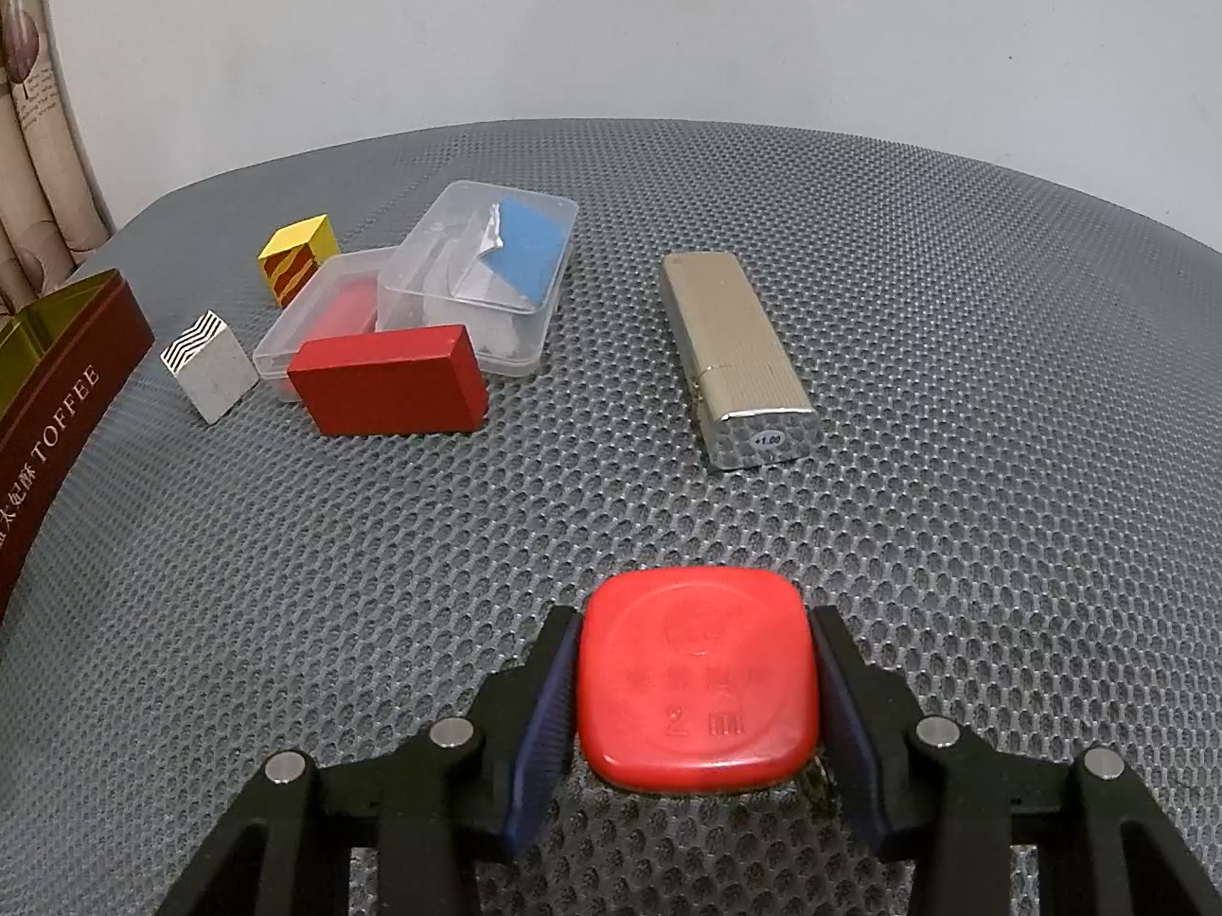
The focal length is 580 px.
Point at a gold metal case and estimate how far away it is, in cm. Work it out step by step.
Pixel: (735, 357)
Edges: (685, 373), (780, 341)
Size in the image = sqrt((780 - 685)^2 + (373 - 341)^2) = 100 px
Real size: about 3.0 cm
Distance from the camera = focal length * real size / size in the image = 580 * 3.0 / 100 = 17.4 cm
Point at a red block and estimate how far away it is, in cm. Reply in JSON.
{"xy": [388, 380], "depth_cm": 15.6}
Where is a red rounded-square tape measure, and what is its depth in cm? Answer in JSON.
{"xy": [696, 693], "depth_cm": 10.0}
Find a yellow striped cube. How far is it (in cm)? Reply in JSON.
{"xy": [298, 257], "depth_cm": 21.8}
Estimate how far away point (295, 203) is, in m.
0.324
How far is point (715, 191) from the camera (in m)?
0.277
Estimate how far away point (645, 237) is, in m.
0.245
